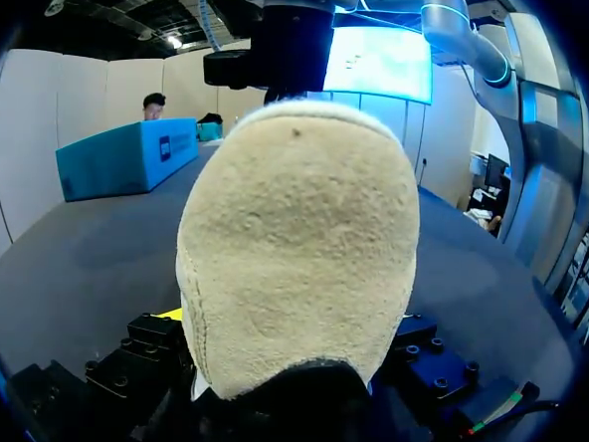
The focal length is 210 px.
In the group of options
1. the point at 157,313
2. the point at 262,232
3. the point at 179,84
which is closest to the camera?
the point at 262,232

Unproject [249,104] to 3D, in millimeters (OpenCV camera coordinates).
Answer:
(-487, -1304, 2047)

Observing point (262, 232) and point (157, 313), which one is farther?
point (157, 313)

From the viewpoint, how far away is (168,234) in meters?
0.22

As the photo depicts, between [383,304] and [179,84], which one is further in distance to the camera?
[179,84]

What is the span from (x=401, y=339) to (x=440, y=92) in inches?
112.20

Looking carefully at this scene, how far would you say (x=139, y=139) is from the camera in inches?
11.23

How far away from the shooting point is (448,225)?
0.29 m

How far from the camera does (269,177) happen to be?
4.7cm

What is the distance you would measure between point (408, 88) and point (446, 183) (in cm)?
155.9

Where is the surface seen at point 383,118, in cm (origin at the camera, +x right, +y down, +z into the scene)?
(94.6, -106.9, 188.8)

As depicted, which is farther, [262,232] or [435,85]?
[435,85]

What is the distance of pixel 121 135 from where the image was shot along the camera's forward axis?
0.27 meters

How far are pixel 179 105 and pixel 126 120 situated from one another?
0.71 meters

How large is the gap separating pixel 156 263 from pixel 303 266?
182 mm

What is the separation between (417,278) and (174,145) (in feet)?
1.83

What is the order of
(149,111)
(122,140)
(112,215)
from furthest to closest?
1. (149,111)
2. (122,140)
3. (112,215)

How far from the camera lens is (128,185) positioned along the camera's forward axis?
31.8cm

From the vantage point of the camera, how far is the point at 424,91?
3.738ft

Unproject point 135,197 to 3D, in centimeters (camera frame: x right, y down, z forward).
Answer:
(-29.9, -4.6, 31.5)

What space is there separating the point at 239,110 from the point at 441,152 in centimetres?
245.5

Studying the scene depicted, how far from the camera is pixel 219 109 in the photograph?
6.828 feet

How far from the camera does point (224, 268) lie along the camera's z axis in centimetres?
5.0
